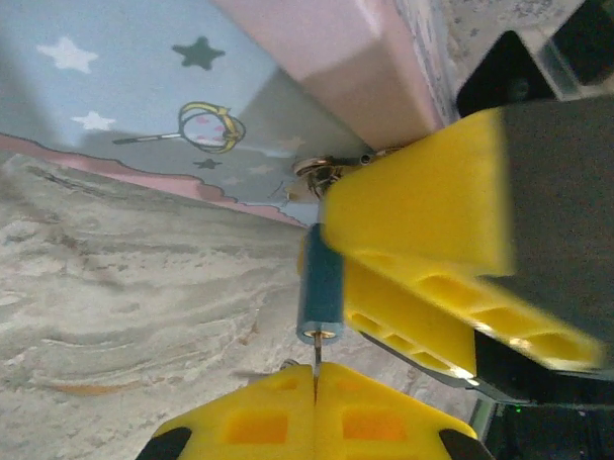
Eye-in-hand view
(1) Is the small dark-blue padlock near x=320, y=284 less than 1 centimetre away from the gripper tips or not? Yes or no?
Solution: No
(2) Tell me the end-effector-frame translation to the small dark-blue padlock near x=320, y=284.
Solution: Right 0.1 cm, up 2.4 cm, forward 0.8 cm
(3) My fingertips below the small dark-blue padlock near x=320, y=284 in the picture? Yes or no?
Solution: Yes
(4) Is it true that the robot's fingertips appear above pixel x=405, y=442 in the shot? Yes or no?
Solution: Yes
